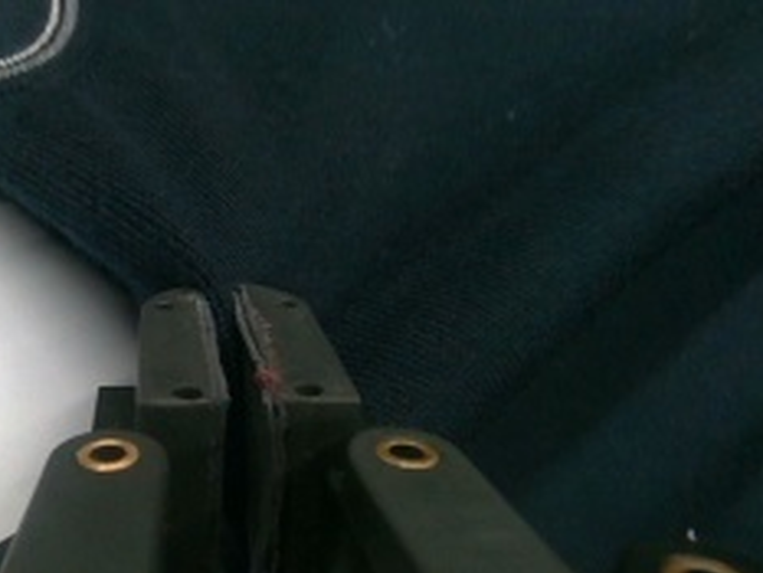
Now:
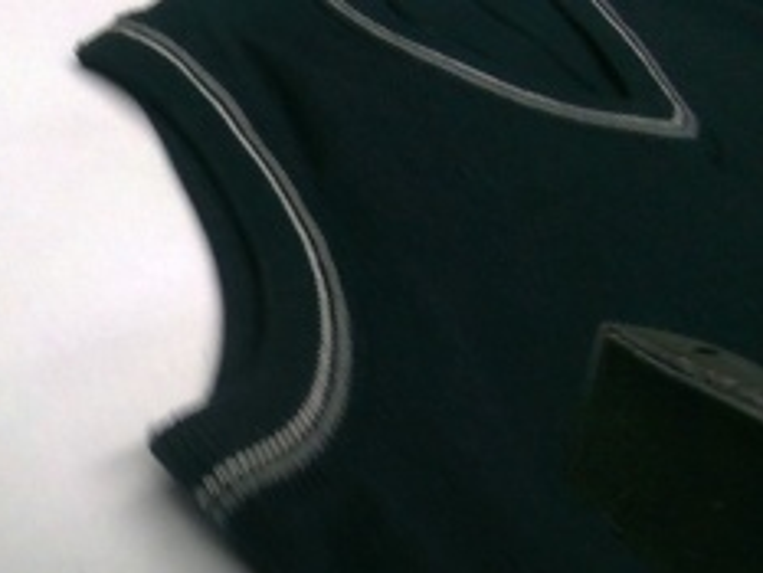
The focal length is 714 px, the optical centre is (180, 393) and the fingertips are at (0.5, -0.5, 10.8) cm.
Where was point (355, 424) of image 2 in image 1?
[66, 60]
